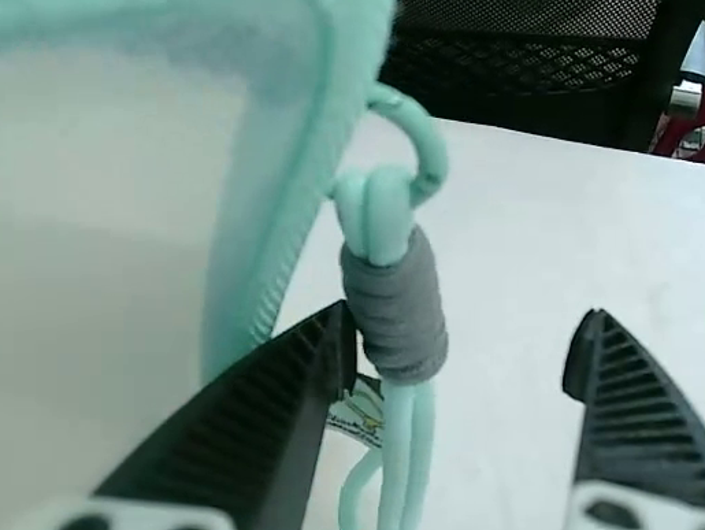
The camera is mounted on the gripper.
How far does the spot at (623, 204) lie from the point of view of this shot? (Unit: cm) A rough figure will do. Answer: Roughly 33 centimeters.
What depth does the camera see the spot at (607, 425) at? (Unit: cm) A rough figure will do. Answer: It's about 9 centimeters away.
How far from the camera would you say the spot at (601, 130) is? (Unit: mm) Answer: 626 millimeters from the camera.
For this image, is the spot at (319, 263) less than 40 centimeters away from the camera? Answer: Yes.
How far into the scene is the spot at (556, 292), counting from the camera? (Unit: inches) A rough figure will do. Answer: Around 11 inches.
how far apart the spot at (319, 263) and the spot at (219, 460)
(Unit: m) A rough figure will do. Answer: Approximately 0.20 meters.
